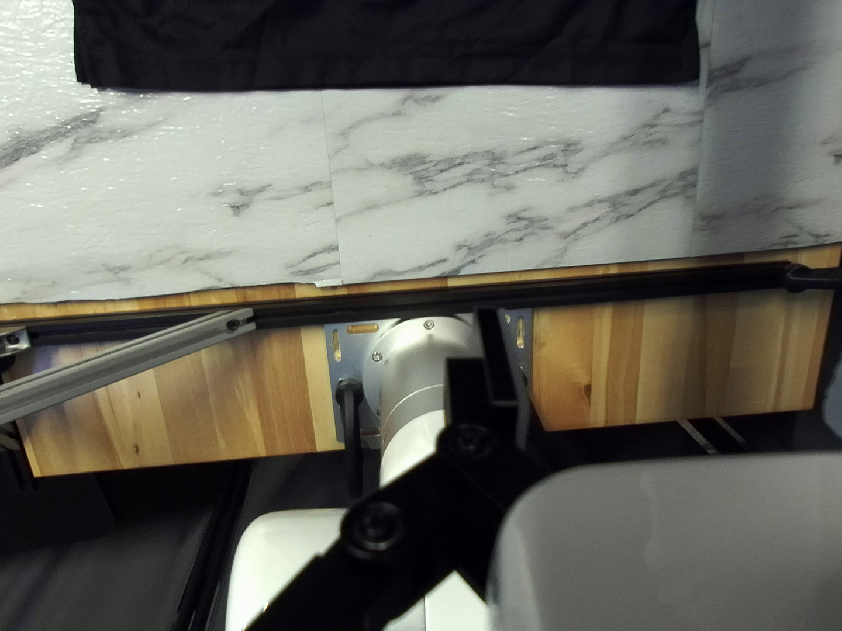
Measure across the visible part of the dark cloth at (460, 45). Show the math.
Real size ≈ 47.1 cm
Edge pixels: (75, 45), (697, 45)
Size in pixels = 697 - 75 = 622 px
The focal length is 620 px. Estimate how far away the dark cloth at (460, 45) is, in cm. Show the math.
Depth = focal length * real size / size in pixels = 620 * 47.1 / 622 = 46.9 cm
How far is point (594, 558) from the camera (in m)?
0.069
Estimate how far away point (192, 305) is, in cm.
53.3
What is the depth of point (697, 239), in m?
0.541
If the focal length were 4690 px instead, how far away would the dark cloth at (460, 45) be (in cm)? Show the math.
Depth = focal length * real size / size in pixels = 4690 * 47.1 / 622 = 355.1 cm
